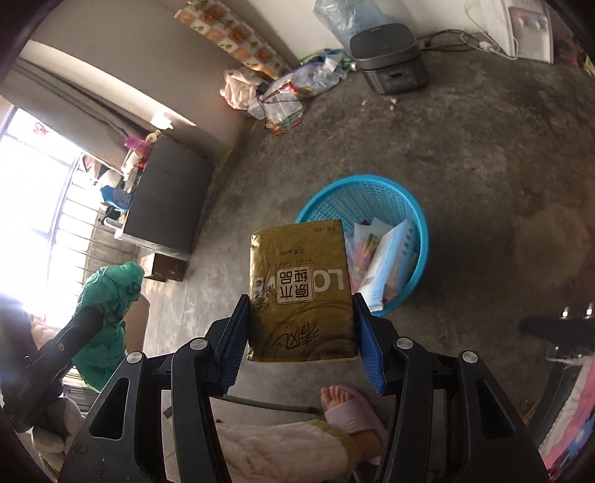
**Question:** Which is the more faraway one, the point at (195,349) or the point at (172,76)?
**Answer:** point at (172,76)

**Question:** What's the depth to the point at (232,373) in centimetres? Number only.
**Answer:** 7.8

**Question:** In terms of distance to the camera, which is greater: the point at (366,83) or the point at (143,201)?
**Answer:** point at (143,201)

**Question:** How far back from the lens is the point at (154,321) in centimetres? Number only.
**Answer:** 129.1

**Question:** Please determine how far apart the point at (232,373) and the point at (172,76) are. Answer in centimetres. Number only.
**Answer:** 134.8

